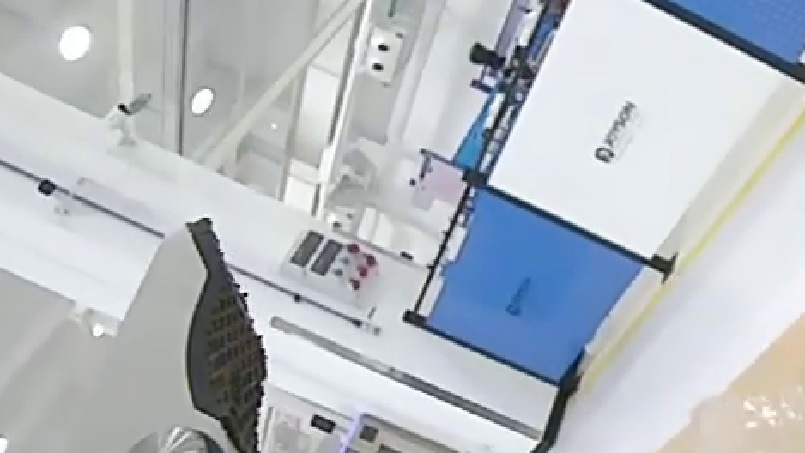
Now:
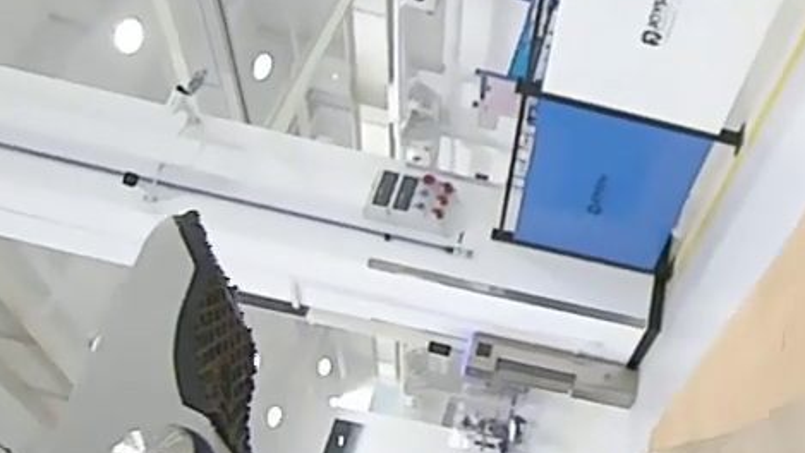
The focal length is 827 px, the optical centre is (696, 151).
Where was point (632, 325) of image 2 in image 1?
[526, 434]
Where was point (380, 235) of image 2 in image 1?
[289, 295]
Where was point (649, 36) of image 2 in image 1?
[602, 153]
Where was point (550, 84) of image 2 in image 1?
[496, 179]
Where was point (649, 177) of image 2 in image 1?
[573, 288]
